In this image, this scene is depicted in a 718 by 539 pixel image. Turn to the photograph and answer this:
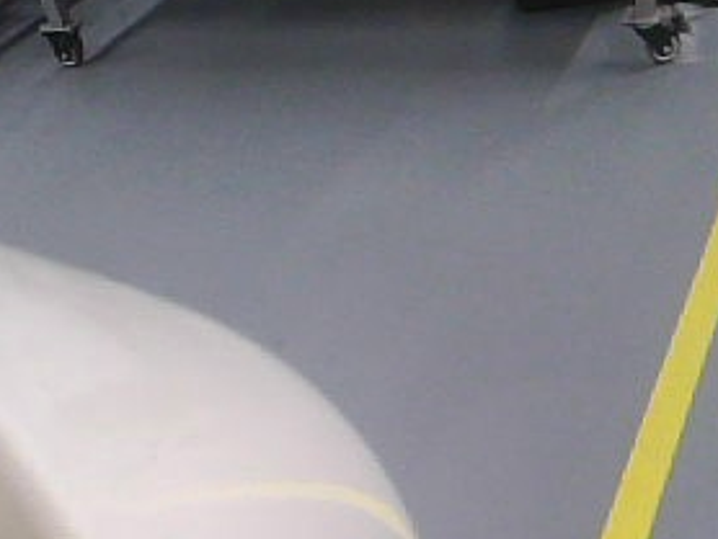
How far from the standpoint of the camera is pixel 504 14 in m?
2.837

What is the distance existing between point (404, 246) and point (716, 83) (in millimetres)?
732

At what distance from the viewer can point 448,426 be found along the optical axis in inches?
67.03

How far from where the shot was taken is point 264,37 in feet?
9.700

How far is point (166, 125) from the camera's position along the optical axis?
265.5 centimetres

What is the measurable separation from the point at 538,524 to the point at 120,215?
113.8 centimetres

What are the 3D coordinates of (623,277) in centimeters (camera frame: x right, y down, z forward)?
(40.0, 1.2, 193.3)

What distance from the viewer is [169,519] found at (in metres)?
0.087

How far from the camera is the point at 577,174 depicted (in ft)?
7.249

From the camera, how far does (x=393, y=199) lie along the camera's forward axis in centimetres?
223.8

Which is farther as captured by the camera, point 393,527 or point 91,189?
point 91,189

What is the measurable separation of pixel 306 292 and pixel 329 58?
91.2cm

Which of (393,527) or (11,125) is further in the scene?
(11,125)

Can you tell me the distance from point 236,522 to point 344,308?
6.198ft

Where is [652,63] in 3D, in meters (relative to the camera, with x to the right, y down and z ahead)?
(0.571, -0.403, 2.517)

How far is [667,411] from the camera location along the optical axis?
1.665 metres

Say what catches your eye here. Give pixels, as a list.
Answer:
- white bin [52, 535]

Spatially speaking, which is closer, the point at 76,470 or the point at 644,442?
the point at 76,470
